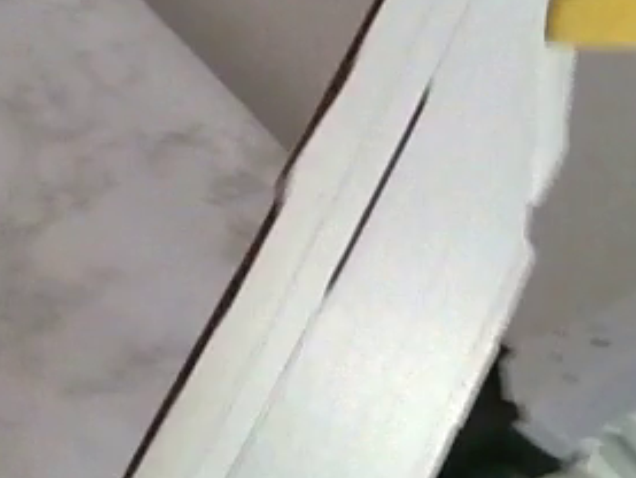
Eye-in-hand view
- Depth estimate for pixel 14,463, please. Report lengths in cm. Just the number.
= 45.4
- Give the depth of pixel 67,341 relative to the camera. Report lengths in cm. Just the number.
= 51.8
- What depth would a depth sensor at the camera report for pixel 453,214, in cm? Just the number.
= 19.0
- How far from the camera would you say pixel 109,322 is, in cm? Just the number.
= 55.0
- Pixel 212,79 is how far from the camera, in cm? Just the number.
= 78.1
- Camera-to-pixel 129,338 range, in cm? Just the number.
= 55.7
